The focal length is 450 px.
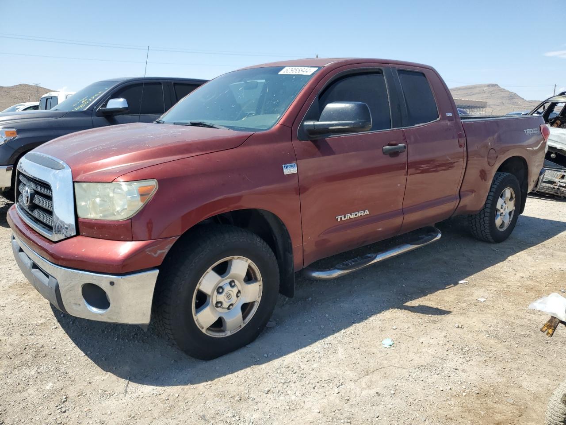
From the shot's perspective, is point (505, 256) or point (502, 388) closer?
point (502, 388)

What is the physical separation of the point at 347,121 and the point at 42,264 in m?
2.12

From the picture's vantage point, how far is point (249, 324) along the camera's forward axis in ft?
9.75

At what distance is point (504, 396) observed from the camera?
8.42ft

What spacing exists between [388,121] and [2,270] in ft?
12.4

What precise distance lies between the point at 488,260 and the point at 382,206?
1.88m

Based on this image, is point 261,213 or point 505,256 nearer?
point 261,213

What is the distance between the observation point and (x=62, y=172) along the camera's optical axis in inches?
101

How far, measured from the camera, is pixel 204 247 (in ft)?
8.63

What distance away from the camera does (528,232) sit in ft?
19.6

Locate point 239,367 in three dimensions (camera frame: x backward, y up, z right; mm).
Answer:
(-2803, -968, -273)

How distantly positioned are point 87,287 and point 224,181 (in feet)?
3.19

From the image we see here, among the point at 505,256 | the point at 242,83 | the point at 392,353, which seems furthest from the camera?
the point at 505,256

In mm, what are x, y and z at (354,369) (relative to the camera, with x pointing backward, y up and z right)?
(-2791, -981, 445)

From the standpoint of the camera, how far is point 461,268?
4562 mm

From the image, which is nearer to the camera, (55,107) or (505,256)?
(505,256)

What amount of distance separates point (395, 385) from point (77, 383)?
187 centimetres

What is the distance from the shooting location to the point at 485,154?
15.3ft

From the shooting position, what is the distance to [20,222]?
3.03 meters

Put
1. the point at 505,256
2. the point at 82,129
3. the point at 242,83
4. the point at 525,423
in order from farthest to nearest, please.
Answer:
1. the point at 82,129
2. the point at 505,256
3. the point at 242,83
4. the point at 525,423

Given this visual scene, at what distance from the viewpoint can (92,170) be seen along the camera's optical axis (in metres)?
2.50

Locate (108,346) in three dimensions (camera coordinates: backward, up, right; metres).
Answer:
(-3.02, -0.91, -1.17)

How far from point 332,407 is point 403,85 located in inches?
112
